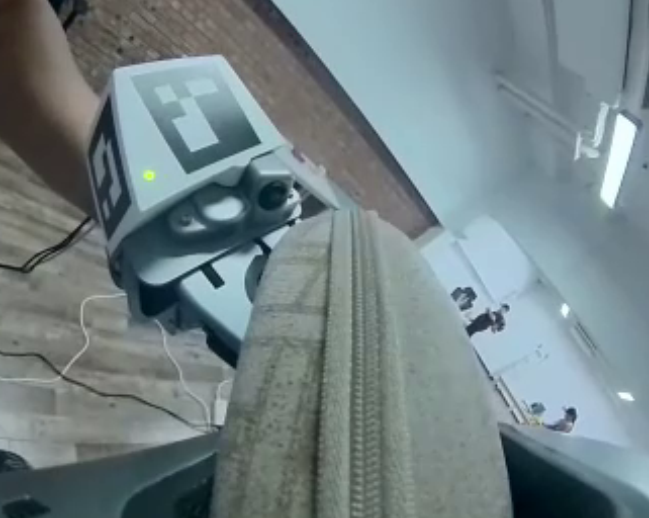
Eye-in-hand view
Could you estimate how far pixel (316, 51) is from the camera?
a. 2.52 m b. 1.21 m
a
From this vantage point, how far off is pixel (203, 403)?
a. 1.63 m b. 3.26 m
a
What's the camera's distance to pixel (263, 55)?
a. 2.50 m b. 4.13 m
a
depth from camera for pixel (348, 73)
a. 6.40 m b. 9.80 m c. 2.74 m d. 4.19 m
c
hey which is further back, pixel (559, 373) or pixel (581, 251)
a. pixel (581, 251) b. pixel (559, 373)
b
